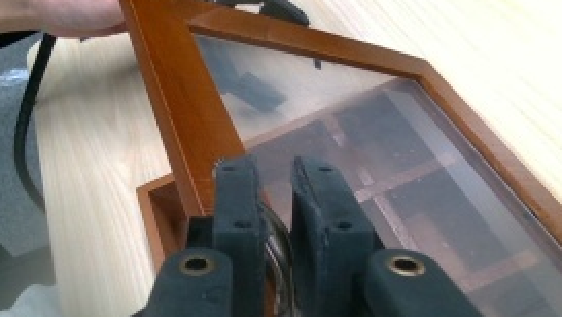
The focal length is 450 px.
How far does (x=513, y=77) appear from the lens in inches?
13.78

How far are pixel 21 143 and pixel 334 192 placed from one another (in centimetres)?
42.4

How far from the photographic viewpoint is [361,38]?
39.9cm

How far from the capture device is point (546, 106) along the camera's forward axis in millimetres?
331

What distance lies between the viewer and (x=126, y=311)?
0.935 feet

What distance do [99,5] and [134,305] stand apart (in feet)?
0.684

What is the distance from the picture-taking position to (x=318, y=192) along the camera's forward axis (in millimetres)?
89

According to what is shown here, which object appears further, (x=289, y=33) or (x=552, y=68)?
(x=552, y=68)

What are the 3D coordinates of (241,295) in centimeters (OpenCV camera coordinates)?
(-0.7, 2.5, 8.0)

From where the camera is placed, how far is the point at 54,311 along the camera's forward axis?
0.365 m

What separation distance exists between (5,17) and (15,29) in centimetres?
1.8

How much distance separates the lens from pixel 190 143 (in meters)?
0.159

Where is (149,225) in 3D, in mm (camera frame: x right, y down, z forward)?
(-78, 40, 258)

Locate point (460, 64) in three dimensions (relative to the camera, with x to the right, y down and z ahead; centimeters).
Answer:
(13.8, -7.3, 36.4)

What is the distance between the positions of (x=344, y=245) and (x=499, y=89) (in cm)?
31.3

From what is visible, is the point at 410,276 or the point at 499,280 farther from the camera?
the point at 499,280

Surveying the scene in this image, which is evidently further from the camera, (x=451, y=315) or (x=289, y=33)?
(x=289, y=33)

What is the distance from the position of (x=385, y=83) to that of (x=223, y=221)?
24.1cm

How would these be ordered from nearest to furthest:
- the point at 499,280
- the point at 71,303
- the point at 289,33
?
the point at 499,280
the point at 289,33
the point at 71,303

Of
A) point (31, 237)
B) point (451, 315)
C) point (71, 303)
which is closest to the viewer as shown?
point (451, 315)

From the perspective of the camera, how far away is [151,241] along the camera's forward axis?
25.1cm

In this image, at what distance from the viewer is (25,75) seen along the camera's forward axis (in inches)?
59.70

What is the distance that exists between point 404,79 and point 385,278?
0.264m
